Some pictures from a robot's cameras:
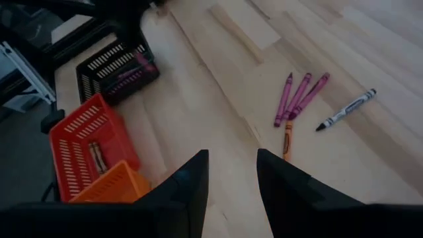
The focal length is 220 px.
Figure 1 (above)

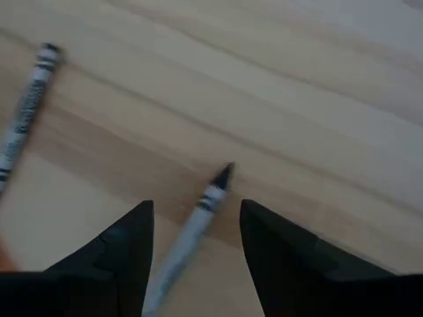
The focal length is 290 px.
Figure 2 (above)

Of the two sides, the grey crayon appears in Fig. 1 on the right.
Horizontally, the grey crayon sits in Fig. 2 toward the left.
